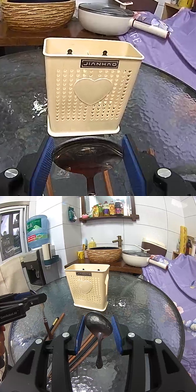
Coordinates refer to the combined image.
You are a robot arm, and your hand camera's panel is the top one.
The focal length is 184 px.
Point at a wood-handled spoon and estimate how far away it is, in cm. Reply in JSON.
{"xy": [89, 158], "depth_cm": 10.9}
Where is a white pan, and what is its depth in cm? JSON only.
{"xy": [104, 15], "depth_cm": 76.4}
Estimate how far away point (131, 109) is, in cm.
41.0
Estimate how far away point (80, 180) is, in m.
0.249
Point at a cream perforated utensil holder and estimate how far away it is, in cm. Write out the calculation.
Position in the image: (92, 87)
Opposite edges: (46, 87), (132, 87)
Apparent size = 132 - 46 = 86 px
Real size ≈ 13.1 cm
Distance from the camera = focal length * real size / apparent size = 184 * 13.1 / 86 = 28.0 cm
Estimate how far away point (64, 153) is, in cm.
11.1
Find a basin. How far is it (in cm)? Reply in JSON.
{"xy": [38, 12], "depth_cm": 71.8}
